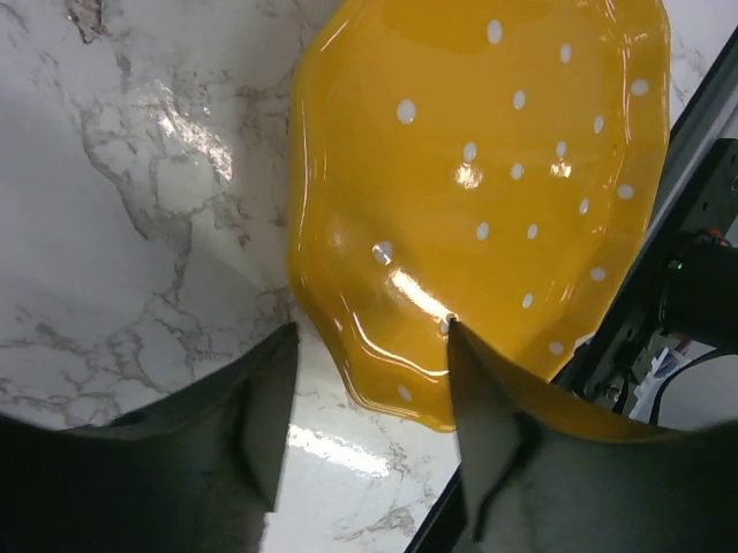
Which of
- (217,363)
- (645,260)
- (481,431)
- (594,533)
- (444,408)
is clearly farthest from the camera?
(645,260)

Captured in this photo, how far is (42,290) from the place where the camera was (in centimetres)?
10.9

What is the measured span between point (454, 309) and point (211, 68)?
12.1 cm

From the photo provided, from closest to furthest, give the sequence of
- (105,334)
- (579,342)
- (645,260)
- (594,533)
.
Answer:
1. (594,533)
2. (105,334)
3. (579,342)
4. (645,260)

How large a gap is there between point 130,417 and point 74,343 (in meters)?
0.056

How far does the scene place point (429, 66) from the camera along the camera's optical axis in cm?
14.4

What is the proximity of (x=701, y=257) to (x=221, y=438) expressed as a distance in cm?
30.2

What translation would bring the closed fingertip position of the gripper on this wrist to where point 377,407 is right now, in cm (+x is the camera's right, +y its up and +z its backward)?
(0.2, -2.7, -1.1)

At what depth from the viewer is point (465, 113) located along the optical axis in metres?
0.157

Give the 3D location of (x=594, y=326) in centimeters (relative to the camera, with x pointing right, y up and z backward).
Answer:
(10.8, -2.4, -22.1)

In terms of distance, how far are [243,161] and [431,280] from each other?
0.265 feet

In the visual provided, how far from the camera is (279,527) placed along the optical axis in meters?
0.175

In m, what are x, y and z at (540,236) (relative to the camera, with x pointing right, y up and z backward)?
(0.073, 0.018, -0.200)

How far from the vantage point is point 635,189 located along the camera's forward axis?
0.717 feet

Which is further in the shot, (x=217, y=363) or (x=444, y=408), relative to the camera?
(x=444, y=408)

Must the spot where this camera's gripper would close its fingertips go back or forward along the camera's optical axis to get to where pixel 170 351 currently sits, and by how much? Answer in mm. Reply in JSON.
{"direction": "back", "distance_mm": 18}

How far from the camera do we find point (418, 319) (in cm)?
17.4

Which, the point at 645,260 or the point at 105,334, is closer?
the point at 105,334

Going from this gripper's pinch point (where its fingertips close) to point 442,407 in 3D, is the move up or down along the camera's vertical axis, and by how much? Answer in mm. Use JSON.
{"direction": "down", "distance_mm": 33}

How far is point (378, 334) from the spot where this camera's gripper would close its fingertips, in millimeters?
16

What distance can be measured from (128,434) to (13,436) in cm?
2.4

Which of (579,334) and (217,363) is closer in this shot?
(217,363)

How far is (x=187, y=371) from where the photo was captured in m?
0.136

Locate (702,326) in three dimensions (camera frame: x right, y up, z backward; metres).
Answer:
(0.195, -0.029, -0.266)

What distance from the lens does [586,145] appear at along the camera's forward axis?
0.200 m

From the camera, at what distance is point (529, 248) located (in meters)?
0.199

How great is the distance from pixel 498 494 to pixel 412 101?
0.376 feet
